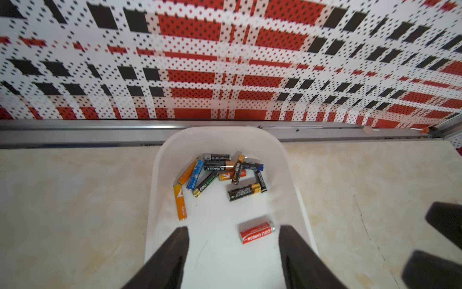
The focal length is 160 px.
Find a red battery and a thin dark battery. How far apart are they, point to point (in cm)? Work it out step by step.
Red battery: at (262, 230), depth: about 21.8 cm
Thin dark battery: at (259, 176), depth: about 25.8 cm
Offset in the image plane: about 6.1 cm
Depth offset = 25.8 - 21.8 = 4.0 cm
Straight-line distance = sqrt(offset in the image plane^2 + depth offset^2) = sqrt(6.1^2 + 4.0^2) = 7.3 cm
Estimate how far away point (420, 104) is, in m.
0.371
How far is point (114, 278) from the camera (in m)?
0.176
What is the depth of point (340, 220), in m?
0.260
